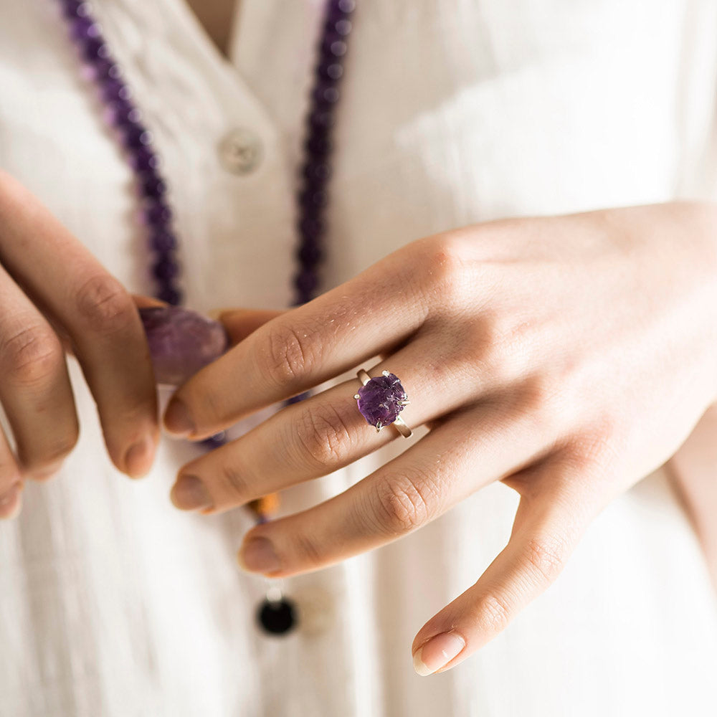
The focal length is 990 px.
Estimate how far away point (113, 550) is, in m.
0.303
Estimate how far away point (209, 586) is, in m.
0.320
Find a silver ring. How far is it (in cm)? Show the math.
Location: (383, 402)
Opposite edges: (362, 368), (404, 437)
Apparent span = √((404 − 362)² + (437 − 368)²) = 81 px
True span ≈ 2.1 cm
Depth = focal length × true span ÷ apparent span = 990 × 2.1 ÷ 81 = 25.7 cm
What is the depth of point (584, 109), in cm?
31.5
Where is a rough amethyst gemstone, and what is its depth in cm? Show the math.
Location: (181, 342)
Opposite edges: (144, 329), (221, 354)
Apparent span = √((221 − 144)² + (354 − 329)²) = 81 px
True span ≈ 2.3 cm
Depth = focal length × true span ÷ apparent span = 990 × 2.3 ÷ 81 = 28.1 cm
